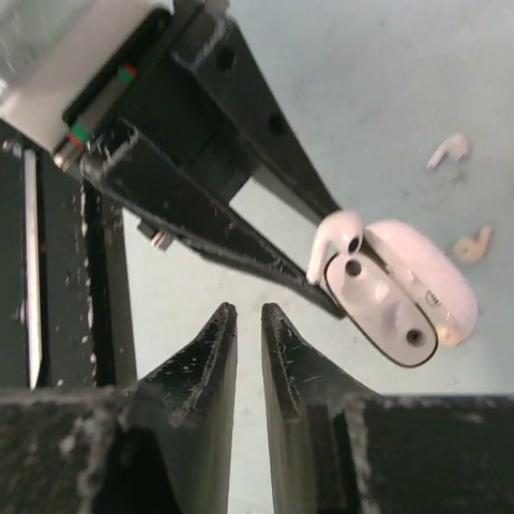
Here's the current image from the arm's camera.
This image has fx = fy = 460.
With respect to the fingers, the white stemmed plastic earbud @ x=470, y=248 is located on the right.
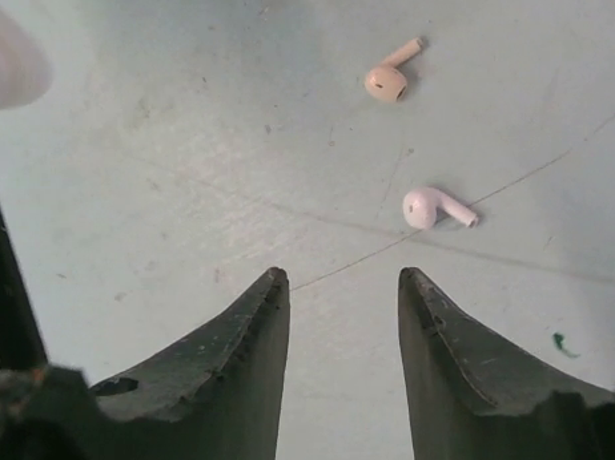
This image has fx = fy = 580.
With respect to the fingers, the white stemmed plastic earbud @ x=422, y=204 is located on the right.
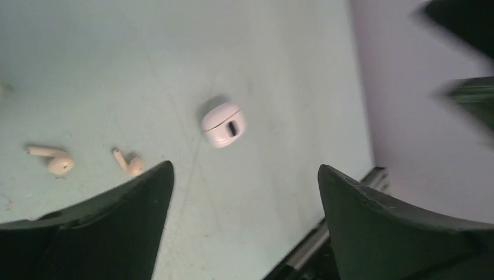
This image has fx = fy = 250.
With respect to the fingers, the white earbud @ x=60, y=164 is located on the left.
